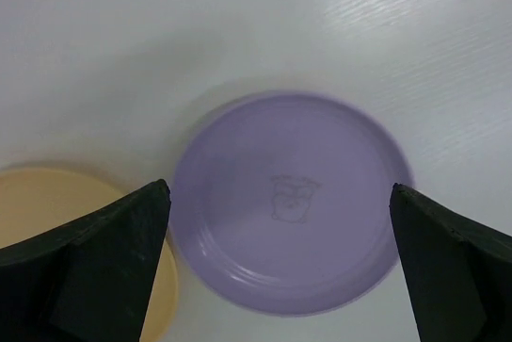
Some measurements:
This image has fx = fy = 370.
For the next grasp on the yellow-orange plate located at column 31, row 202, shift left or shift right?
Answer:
Left
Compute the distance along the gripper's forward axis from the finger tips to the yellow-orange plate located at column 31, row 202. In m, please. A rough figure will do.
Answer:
Roughly 0.08 metres
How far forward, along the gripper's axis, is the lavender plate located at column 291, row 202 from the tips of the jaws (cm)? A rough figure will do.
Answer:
Roughly 8 centimetres
